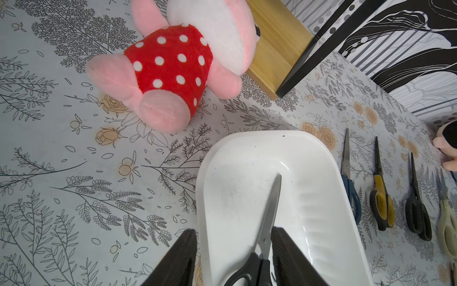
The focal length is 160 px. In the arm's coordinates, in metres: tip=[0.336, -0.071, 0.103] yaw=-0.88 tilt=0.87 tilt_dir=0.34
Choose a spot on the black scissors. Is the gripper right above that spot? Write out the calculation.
Black scissors: at (254, 271)
Going straight down, the gripper lands at: (199, 220)
Gap right in the image ≈ 0.061 m
Gap up in the image ≈ -0.049 m
Image right, in the arm's axes = (cos(yaw), sin(yaw)) = (cos(-0.88), sin(-0.88)) = (0.637, -0.771)
Image up, in the arm's axes = (-sin(yaw), cos(yaw)) = (0.771, 0.637)
Move = gap right × image right + gap up × image up = 0.061 × (0.637, -0.771) + (-0.049) × (0.771, 0.637) = (0.001, -0.078) m
New position = tip + move = (0.336, -0.071) + (0.001, -0.078) = (0.337, -0.149) m
Length of the move = √(0.001² + (-0.078)²) = 0.078 m
Lined up (within 0.02 m)? 0.078 ≥ 0.02, so no
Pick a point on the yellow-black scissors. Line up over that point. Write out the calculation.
Yellow-black scissors: at (381, 204)
Going straight down, the gripper lands at: (199, 220)
Gap right in the image ≈ 0.310 m
Gap up in the image ≈ 0.015 m
Image right, in the arm's axes = (cos(yaw), sin(yaw)) = (cos(-0.88), sin(-0.88)) = (0.637, -0.771)
Image up, in the arm's axes = (-sin(yaw), cos(yaw)) = (0.771, 0.637)
Move = gap right × image right + gap up × image up = 0.310 × (0.637, -0.771) + 0.015 × (0.771, 0.637) = (0.209, -0.229) m
New position = tip + move = (0.336, -0.071) + (0.209, -0.229) = (0.545, -0.300) m
Length of the move = √(0.209² + (-0.229)²) = 0.310 m
Already lined up (within 0.02 m)? 0.310 ≥ 0.02, so no
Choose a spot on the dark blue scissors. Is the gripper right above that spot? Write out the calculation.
Dark blue scissors: at (346, 164)
Going straight down, the gripper lands at: (199, 220)
Gap right in the image ≈ 0.246 m
Gap up in the image ≈ 0.075 m
Image right, in the arm's axes = (cos(yaw), sin(yaw)) = (cos(-0.88), sin(-0.88)) = (0.637, -0.771)
Image up, in the arm's axes = (-sin(yaw), cos(yaw)) = (0.771, 0.637)
Move = gap right × image right + gap up × image up = 0.246 × (0.637, -0.771) + 0.075 × (0.771, 0.637) = (0.215, -0.142) m
New position = tip + move = (0.336, -0.071) + (0.215, -0.142) = (0.551, -0.213) m
Length of the move = √(0.215² + (-0.142)²) = 0.258 m
Lined up (within 0.02 m)? 0.258 ≥ 0.02, so no
